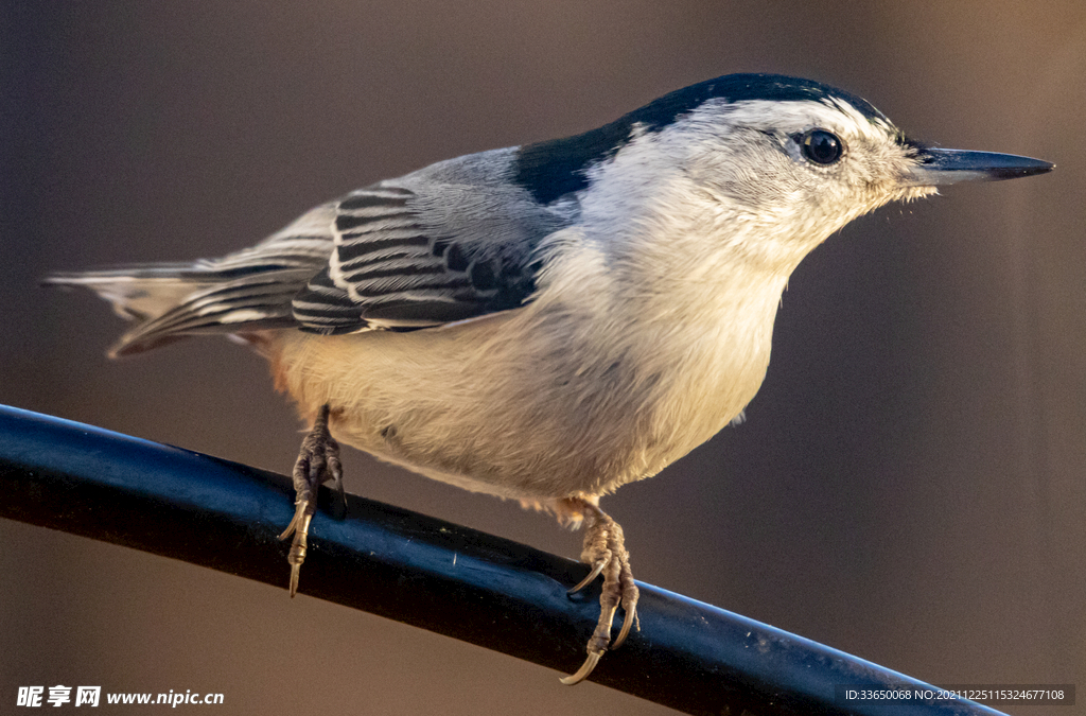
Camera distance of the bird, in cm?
19.0 cm
